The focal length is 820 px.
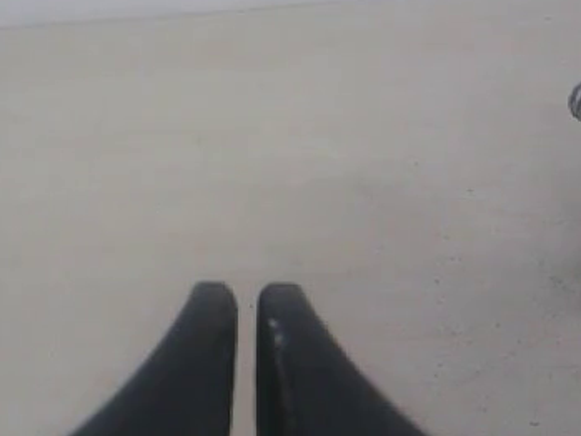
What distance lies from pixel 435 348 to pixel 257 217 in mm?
119

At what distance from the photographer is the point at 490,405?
312 millimetres

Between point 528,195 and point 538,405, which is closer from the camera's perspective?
point 538,405

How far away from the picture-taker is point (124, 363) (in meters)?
0.344

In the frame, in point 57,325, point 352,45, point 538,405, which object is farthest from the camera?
point 352,45

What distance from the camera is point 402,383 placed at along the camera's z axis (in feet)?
1.058

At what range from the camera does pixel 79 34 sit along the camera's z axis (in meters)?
0.602

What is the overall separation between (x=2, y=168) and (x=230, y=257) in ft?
0.539

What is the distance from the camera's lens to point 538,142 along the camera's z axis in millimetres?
440

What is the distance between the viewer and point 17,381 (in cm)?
34.1

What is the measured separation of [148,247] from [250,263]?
0.054 m

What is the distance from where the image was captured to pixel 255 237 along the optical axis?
40.0 cm

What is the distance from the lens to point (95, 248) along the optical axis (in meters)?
0.405

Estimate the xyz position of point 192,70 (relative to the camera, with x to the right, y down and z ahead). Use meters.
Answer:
(-0.066, -0.099, 0.544)

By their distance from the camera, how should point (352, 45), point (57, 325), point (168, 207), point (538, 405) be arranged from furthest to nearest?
point (352, 45) → point (168, 207) → point (57, 325) → point (538, 405)

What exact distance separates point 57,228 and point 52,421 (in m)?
0.124

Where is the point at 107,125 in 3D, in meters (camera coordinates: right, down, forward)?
(-0.112, -0.057, 0.496)

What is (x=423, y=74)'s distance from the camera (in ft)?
1.689

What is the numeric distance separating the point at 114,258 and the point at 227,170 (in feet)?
0.281

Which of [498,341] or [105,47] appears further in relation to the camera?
[105,47]

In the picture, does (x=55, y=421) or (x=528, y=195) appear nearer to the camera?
(x=55, y=421)

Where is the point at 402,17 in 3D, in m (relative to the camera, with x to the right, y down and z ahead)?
(0.080, -0.144, 0.582)

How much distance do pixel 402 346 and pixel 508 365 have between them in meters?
0.041
